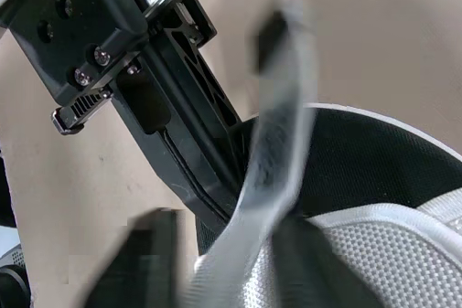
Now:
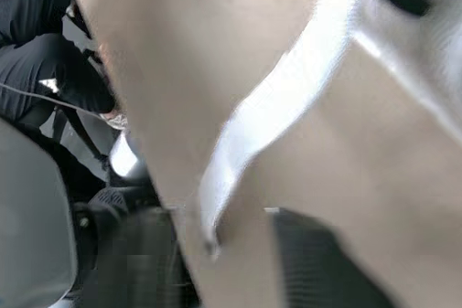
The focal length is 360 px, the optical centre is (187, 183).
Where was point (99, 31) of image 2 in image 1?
[2, 117]
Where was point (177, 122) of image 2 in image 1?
[71, 281]
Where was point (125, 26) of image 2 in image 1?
[29, 127]
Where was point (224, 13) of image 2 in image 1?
[126, 179]
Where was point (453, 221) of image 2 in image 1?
out of view
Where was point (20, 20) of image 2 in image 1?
out of view
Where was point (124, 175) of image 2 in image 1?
hidden
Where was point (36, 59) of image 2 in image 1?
out of view
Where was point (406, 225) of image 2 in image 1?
out of view
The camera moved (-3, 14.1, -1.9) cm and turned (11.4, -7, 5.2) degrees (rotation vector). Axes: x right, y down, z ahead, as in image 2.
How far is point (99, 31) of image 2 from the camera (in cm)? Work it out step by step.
Match in image 1: (2, 117)
Lens distortion: small
Without the rotation = (2, 117) rotated by (-11.4, 7, -5.2) degrees = (55, 205)
Disparity in y = 205 - 31 = 174 px
Pixels from centre = 205 - 183 = 22 px
Depth = (focal length * move down - pixels from centre * move ahead) / disparity = (360 * 14.1 - 22 * (-1.9)) / 174 = (5076 - (-41.8)) / 174 = 5117.8 / 174 = 29.4 cm
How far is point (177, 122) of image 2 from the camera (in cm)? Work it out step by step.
Match in image 1: (71, 281)
Lens distortion: small
Without the rotation = (71, 281) rotated by (-11.4, 7, -5.2) degrees = (124, 368)
Disparity in y = 368 - 122 = 246 px
Pixels from centre = 368 - 183 = 185 px
Depth = (focal length * move down - pixels from centre * move ahead) / disparity = (360 * 14.1 - 185 * (-1.9)) / 246 = (5076 - (-351.5)) / 246 = 5427.5 / 246 = 22.1 cm
